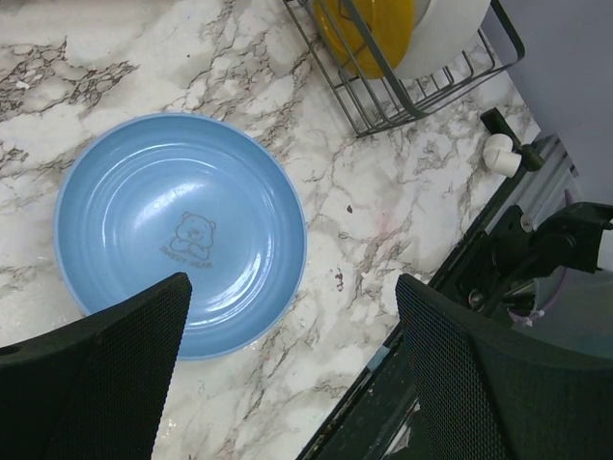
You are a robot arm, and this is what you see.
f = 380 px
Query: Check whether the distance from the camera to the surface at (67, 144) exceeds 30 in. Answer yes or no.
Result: No
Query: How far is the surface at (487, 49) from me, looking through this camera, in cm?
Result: The depth is 61.2 cm.
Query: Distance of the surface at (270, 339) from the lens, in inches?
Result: That's 14.2 in.
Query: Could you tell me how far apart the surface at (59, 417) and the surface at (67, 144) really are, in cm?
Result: Roughly 29.6 cm.
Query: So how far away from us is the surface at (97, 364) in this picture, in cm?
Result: 8.5 cm or so.
